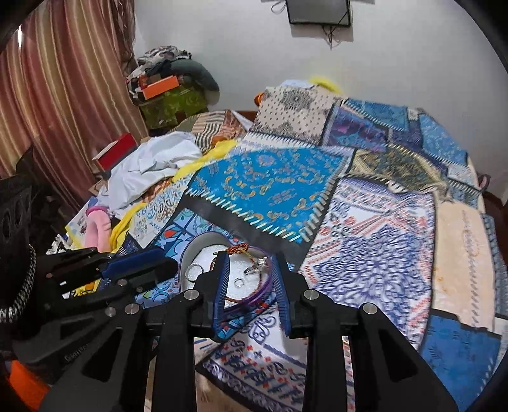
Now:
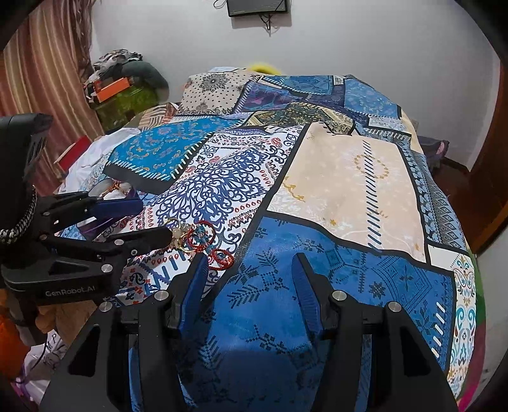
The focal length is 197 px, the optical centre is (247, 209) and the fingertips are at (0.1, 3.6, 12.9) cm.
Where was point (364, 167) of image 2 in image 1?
[467, 244]
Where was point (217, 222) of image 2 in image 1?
[404, 324]
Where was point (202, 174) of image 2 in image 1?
[377, 264]
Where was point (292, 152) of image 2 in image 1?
[435, 236]
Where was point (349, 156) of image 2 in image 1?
[459, 233]
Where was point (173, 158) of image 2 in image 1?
[298, 210]
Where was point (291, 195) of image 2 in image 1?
[442, 289]
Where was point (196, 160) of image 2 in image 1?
[329, 219]
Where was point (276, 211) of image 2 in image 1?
[437, 308]
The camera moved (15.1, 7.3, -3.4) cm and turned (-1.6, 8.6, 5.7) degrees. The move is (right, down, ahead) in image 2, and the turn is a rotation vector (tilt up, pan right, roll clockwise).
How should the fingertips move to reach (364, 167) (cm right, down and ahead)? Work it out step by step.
In image 1: (467, 244)
Lens distortion: too large to triangulate
Depth ≈ 22.6 cm
Right of the camera ≈ 15.8 cm
Down from the camera ≈ -5.7 cm
Offset = (right, down, depth) - fingertips = (15.8, -5.7, 22.6) - (0.1, 3.6, 12.9) = (15.7, -9.3, 9.7) cm
Would the fingertips close on that exact spot? no
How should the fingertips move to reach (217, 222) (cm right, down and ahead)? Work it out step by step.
In image 1: (404, 324)
Lens distortion: too large to triangulate
Depth ≈ 16.1 cm
Right of the camera = (x - centre x) * depth / focal length = (217 - 247) * 16.1 / 197 = -2.5 cm
Down from the camera = (y - centre y) * depth / focal length = (222 - 209) * 16.1 / 197 = 1.1 cm
Offset = (right, down, depth) - fingertips = (-2.5, 1.1, 16.1) - (0.1, 3.6, 12.9) = (-2.6, -2.5, 3.2) cm
Would the fingertips close on that exact spot? no
